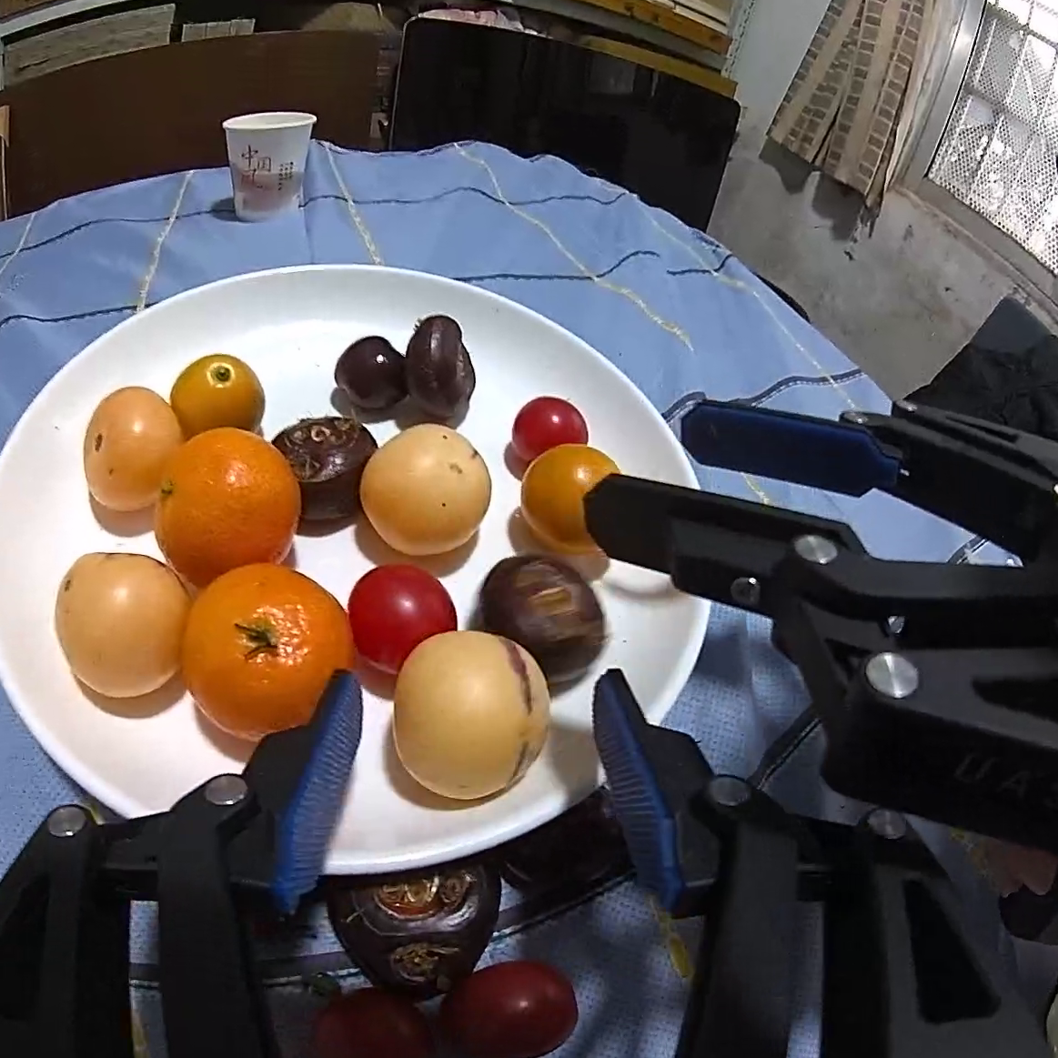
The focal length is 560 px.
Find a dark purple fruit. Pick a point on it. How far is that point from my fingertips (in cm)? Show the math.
Where the fingertips would meet: pixel (474, 692), depth ≈ 13.1 cm
Dark purple fruit: pixel (370, 367), depth ≈ 21.2 cm
Ahead = object depth − fingertip depth = 21.2 − 13.1 = 8.1 cm
Right of the fingertips ≈ -4.1 cm
Down from the fingertips ≈ -10.6 cm
Straight-line distance = √(ahead² + right² + down²) = √(8.1² + (-4.1)² + (-10.6)²) = 14.0 cm
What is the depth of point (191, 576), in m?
0.141
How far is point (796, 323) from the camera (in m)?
0.385
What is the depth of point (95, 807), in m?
0.123
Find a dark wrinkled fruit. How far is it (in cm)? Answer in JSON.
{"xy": [329, 453], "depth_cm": 17.8}
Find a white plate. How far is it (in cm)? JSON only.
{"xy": [137, 757], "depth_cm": 11.7}
